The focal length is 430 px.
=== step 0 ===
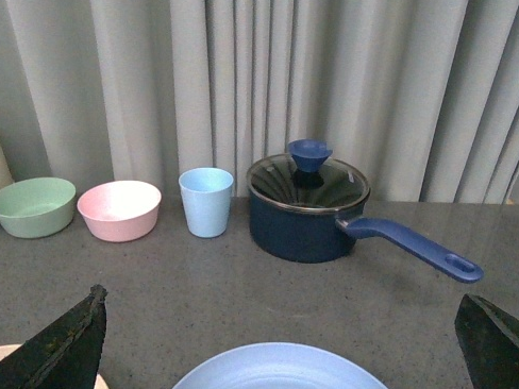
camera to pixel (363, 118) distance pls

26.1 in

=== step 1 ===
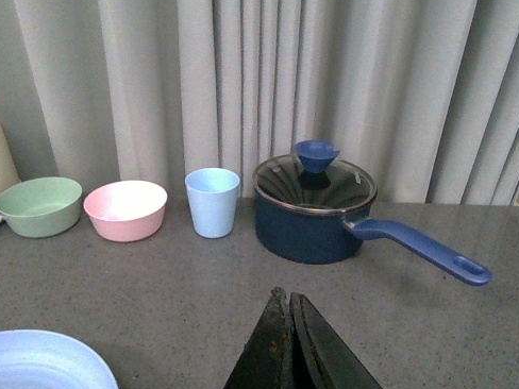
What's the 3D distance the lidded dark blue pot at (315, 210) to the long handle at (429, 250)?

5.4 in

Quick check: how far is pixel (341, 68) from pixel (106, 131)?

15.2 in

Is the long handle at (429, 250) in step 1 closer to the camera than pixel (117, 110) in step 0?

yes

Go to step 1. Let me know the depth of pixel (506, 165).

27.5 in

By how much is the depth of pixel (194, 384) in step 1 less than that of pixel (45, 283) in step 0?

4.7 in

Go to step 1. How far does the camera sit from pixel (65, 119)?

25.5 in

